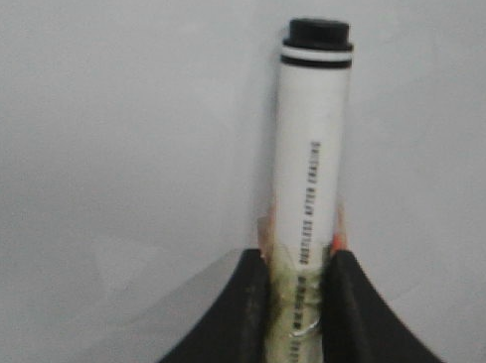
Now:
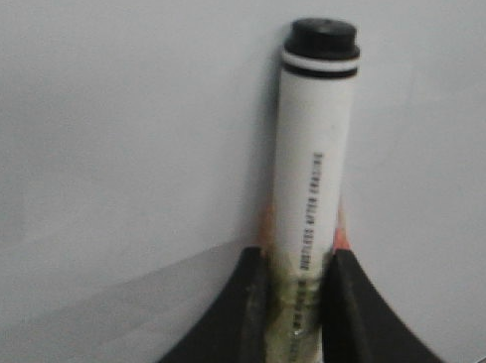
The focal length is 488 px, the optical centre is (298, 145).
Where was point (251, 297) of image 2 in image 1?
on the gripper
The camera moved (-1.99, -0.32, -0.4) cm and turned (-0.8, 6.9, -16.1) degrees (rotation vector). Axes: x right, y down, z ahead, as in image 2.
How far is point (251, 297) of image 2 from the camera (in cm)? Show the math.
Match in image 1: it moves with the camera, so can't triangulate
Depth by eye ≈ 8.9 cm
